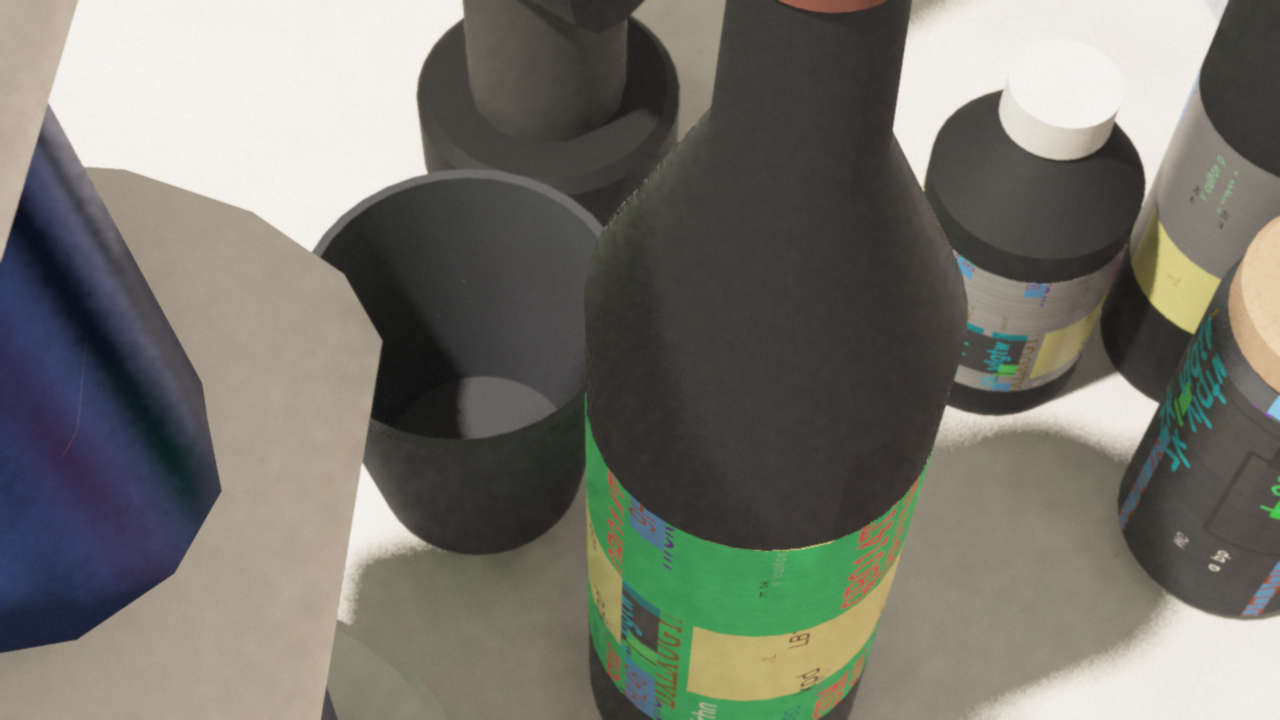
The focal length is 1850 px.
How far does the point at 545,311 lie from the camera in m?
0.54

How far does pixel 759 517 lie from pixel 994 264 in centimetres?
16.9

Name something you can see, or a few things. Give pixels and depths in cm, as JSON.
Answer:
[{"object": "cup", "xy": [472, 351], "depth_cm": 55.9}]

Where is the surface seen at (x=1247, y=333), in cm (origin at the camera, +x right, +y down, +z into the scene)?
(14.6, -0.6, 44.6)

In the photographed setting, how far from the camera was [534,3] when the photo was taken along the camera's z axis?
52.5cm

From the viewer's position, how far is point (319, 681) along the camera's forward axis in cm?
32.0

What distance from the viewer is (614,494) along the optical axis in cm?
39.2

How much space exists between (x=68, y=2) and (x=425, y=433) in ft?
1.11

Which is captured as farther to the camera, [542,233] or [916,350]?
[542,233]

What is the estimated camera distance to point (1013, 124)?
19.10 inches

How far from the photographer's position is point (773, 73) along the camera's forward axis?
0.29 meters

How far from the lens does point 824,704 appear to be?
18.38 inches

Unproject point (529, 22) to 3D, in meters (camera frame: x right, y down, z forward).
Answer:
(-0.032, -0.097, 0.531)

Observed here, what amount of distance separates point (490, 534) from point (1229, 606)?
21.0 cm

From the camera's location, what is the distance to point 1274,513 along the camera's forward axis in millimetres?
478

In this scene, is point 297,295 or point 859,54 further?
point 297,295

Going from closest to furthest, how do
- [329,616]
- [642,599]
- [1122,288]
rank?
1. [329,616]
2. [642,599]
3. [1122,288]

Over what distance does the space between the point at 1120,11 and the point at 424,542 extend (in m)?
0.32
